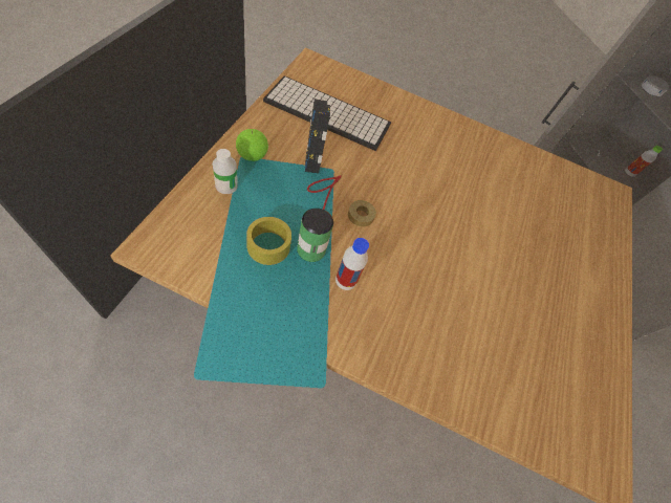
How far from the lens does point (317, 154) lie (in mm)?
975

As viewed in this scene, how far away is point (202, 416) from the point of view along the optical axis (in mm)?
1258

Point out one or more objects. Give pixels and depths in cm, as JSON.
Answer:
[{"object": "bottle", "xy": [352, 264], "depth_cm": 77.9}, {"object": "box", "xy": [317, 135], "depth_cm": 92.3}, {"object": "can", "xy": [315, 234], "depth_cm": 79.3}]

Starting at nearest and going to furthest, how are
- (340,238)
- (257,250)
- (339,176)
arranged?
(257,250), (340,238), (339,176)

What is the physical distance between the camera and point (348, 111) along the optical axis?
1156 millimetres

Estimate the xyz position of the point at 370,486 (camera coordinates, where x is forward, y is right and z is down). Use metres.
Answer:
(1.236, 0.110, 0.738)

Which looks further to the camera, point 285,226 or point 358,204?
point 358,204

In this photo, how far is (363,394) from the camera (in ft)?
4.52

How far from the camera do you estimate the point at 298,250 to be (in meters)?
0.89

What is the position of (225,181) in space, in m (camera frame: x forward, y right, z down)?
(0.913, -0.254, -0.161)

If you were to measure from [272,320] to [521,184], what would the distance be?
821 millimetres

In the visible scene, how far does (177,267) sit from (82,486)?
791mm

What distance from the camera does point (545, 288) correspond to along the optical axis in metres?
0.97

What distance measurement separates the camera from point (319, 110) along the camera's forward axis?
2.865 feet

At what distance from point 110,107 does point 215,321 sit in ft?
2.00

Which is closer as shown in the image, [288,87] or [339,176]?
[339,176]

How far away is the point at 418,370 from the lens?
0.81 m

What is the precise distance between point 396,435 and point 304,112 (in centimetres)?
107.7
